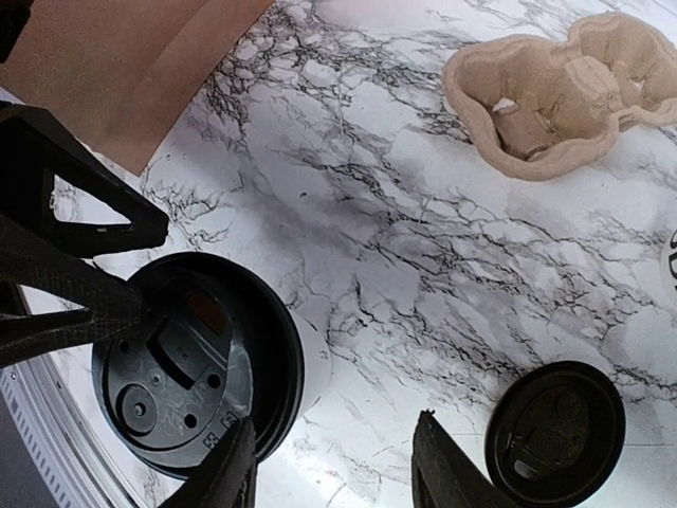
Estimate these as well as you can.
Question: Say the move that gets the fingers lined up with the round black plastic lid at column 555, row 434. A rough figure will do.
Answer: Right by 134 mm and down by 85 mm

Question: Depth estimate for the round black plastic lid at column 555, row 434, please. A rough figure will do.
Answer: Approx. 170 mm

